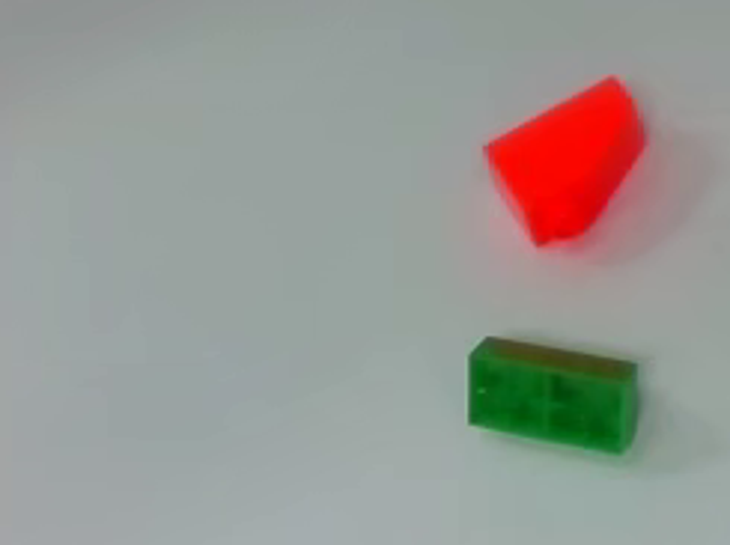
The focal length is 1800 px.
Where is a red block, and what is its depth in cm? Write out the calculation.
Pixel: (561, 168)
Edges: (512, 201), (642, 128)
Span in the image = √((642 - 512)² + (201 - 128)²) = 149 px
True span ≈ 3.2 cm
Depth = focal length · true span / span in the image = 1800 · 3.2 / 149 = 38.7 cm
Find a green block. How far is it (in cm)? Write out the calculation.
Pixel: (528, 391)
Edges: (468, 379), (636, 410)
Span in the image = √((636 - 468)² + (410 - 379)²) = 171 px
True span ≈ 3.3 cm
Depth = focal length · true span / span in the image = 1800 · 3.3 / 171 = 34.7 cm
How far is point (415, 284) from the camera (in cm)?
37.7
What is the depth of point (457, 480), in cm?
35.0
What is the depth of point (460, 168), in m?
0.39
